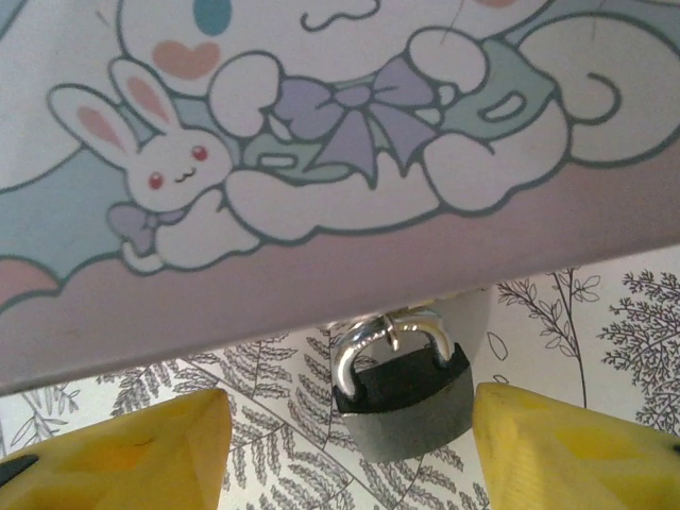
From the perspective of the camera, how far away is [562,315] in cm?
11.8

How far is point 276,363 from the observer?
0.12 m

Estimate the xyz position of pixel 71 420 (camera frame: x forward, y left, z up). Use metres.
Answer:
(0.123, 0.082, -0.049)

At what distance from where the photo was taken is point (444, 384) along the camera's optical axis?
95mm

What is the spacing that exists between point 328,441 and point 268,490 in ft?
0.07

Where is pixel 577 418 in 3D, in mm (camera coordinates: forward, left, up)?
(73, -42, -29)

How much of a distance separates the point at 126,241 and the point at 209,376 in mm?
82

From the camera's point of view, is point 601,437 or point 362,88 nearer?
point 362,88

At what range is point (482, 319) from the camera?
120 millimetres

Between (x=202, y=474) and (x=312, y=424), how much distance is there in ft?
0.14

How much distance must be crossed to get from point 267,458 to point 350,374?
0.04 m

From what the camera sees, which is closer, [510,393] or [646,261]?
[510,393]

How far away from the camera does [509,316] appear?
11.9cm

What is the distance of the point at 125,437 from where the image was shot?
2.86 inches

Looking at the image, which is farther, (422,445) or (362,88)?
(422,445)

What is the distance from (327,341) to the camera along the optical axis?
122 millimetres

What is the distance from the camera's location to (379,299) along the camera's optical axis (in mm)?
48

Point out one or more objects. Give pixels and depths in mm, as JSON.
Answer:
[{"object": "padlock", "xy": [404, 396], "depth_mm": 95}, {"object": "pouch", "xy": [320, 159], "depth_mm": 50}]
